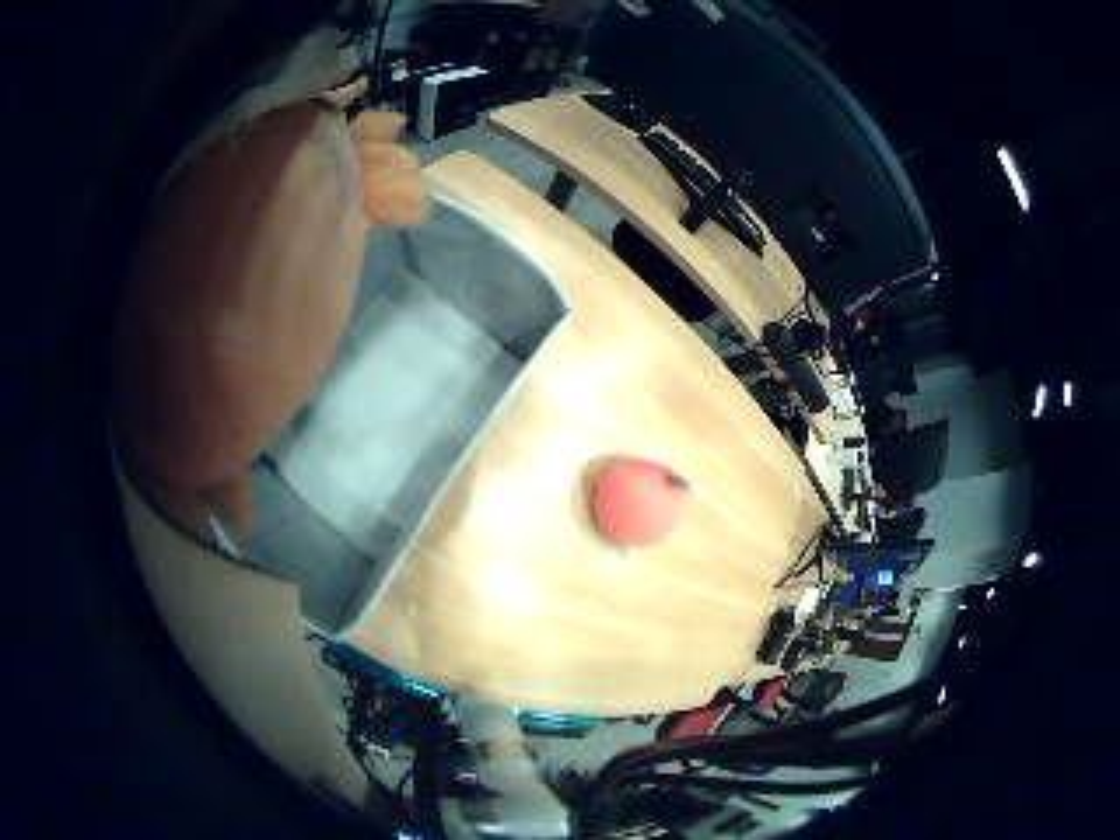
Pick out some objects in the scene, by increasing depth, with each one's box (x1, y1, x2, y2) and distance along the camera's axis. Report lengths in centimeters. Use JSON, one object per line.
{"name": "pink round fruit", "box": [592, 458, 690, 546], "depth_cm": 29.1}
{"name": "gray plastic bin", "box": [238, 196, 570, 634], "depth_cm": 31.7}
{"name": "black keyboard", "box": [640, 130, 766, 256], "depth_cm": 50.4}

